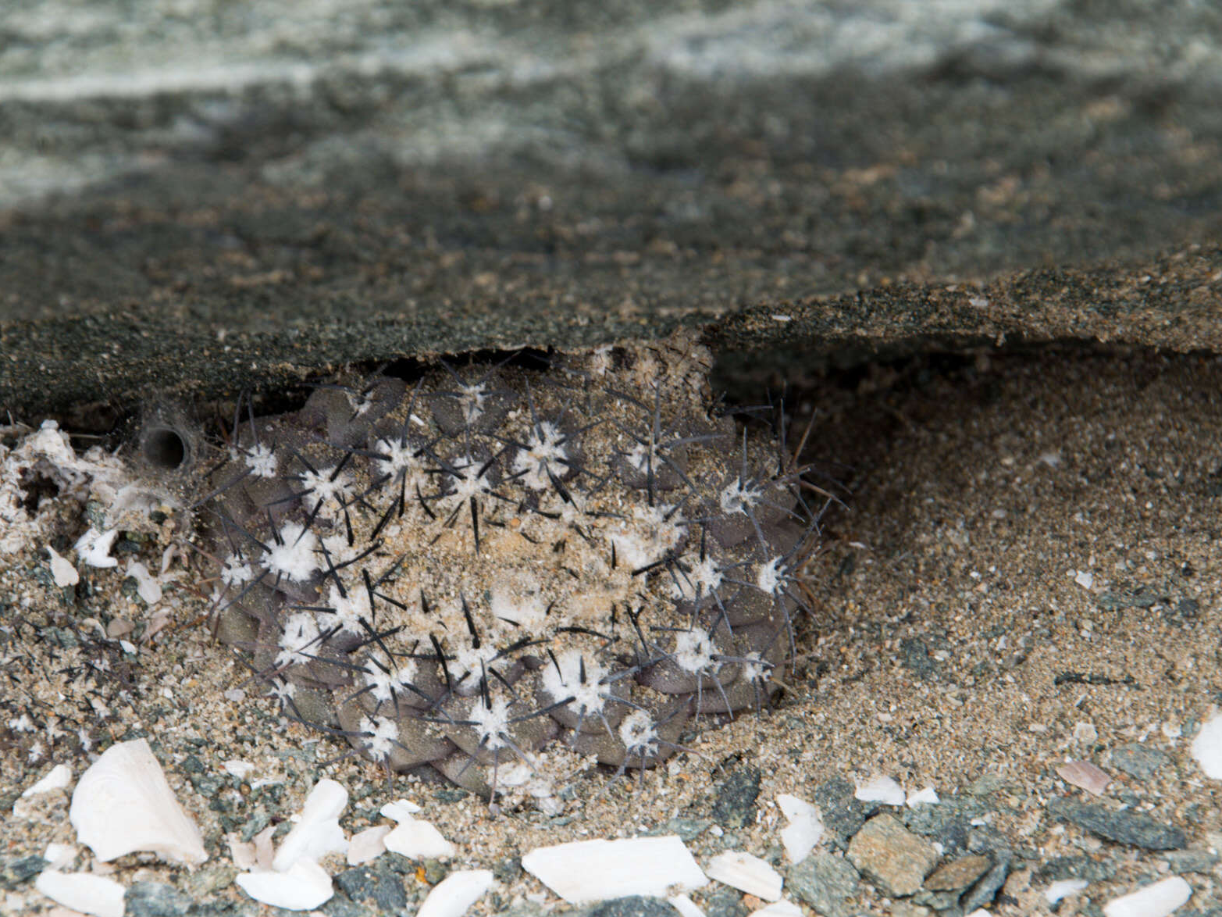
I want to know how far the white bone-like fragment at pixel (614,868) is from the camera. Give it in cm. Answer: Somewhere near 14.9 centimetres.
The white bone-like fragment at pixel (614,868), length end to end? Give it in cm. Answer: I'd put the white bone-like fragment at pixel (614,868) at 2.0 centimetres.
